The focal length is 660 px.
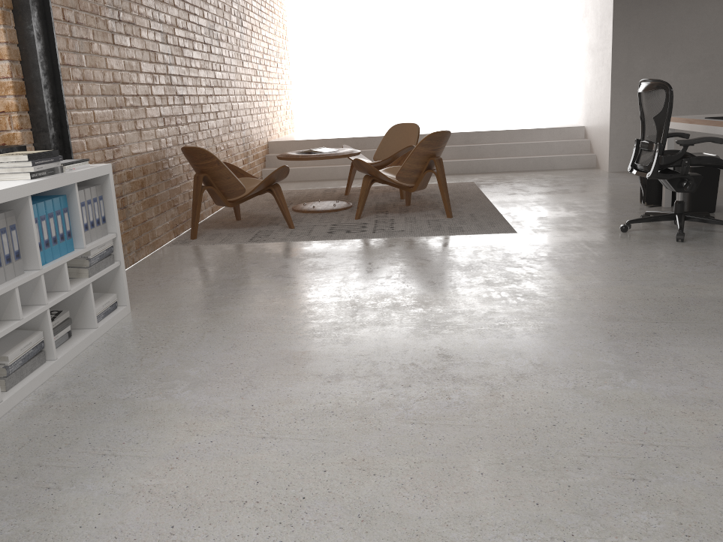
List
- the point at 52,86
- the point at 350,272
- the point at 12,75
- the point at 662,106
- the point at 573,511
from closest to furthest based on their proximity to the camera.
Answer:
the point at 573,511
the point at 12,75
the point at 52,86
the point at 350,272
the point at 662,106

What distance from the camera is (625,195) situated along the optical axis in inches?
253

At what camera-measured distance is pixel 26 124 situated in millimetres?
3348

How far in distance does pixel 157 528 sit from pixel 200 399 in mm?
764

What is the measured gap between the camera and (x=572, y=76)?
9629 mm

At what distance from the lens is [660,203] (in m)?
5.82

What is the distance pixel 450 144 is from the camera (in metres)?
9.29

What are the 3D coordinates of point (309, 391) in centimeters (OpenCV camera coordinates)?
(-19, 45, 251)

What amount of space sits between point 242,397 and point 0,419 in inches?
34.1

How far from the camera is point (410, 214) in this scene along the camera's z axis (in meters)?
6.02

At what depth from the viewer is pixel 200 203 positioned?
5371 mm

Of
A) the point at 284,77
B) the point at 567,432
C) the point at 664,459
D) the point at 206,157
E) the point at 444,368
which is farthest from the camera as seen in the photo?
the point at 284,77

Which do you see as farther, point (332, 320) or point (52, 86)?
point (52, 86)

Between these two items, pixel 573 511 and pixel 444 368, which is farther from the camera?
pixel 444 368

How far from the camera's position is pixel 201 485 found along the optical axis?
1.94m

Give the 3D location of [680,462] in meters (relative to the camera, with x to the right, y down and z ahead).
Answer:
(0.91, 0.55, 1.92)

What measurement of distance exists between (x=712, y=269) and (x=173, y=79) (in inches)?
169

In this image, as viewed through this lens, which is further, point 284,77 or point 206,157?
point 284,77

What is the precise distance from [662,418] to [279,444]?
4.07 feet

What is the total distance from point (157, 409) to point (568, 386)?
1494 millimetres

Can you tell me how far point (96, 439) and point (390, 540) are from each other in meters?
1.12

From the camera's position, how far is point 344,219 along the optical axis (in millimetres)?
5929

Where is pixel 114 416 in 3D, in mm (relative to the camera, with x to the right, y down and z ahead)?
(-881, 517, 2396)
